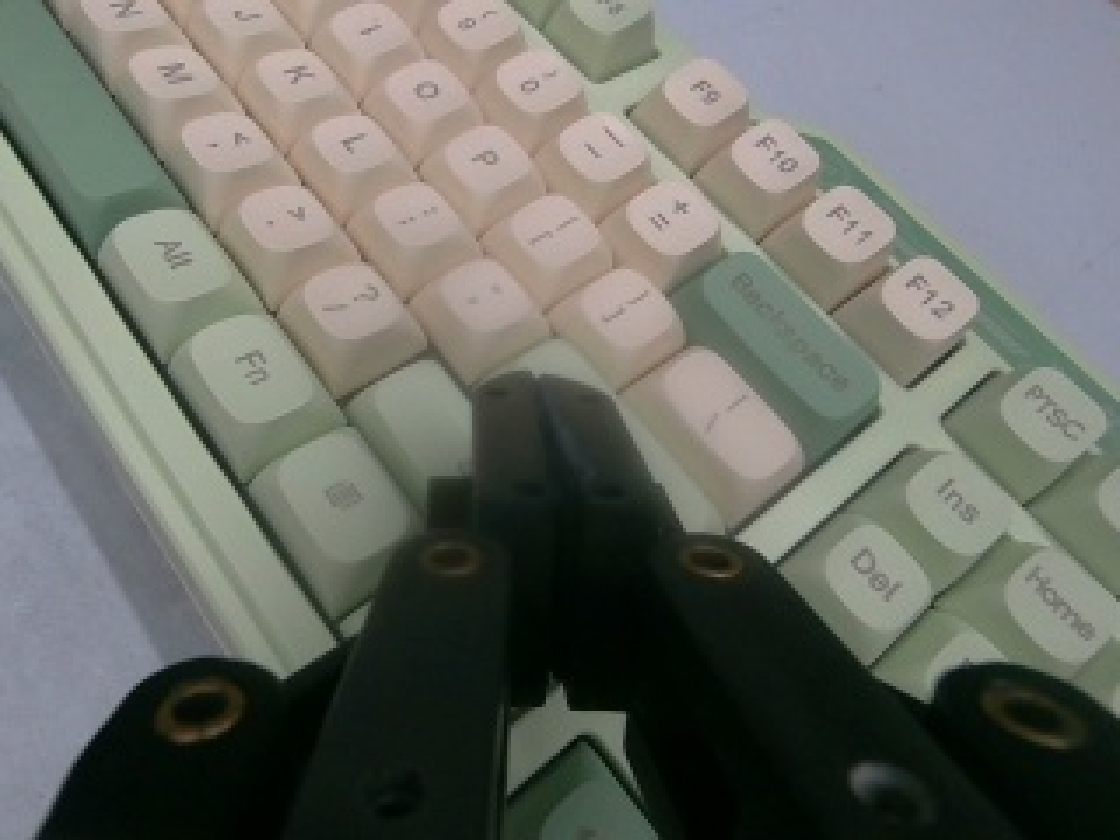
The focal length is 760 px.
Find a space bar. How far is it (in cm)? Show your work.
Location: (96, 169)
Edge pixels: (9, 132), (91, 78)
Apparent span = √((91 - 9)² + (132 - 78)²) = 98 px
Physical span ≈ 1.6 cm
Distance = focal length × physical span / apparent span = 760 × 1.6 / 98 = 12.4 cm
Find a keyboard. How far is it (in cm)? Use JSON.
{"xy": [330, 208], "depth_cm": 13.0}
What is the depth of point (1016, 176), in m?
0.22
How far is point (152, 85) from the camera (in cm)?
13.0
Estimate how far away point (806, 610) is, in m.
0.06
